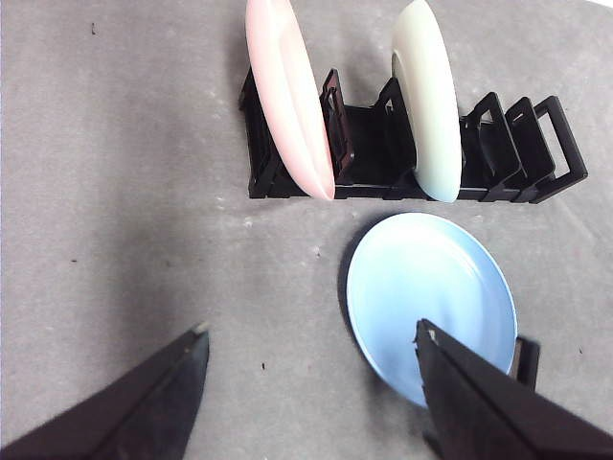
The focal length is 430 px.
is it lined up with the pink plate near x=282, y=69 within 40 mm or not Nope.
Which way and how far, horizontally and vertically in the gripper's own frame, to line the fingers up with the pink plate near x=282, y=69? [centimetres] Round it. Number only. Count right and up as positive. [-2, 7]
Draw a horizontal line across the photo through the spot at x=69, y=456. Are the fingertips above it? Yep.
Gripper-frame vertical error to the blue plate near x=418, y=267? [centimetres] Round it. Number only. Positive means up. -13
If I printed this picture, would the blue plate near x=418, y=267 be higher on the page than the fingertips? Yep.
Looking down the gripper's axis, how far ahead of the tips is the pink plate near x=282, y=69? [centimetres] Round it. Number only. 23
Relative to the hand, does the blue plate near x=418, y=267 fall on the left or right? right
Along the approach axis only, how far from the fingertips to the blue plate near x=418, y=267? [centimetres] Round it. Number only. 32
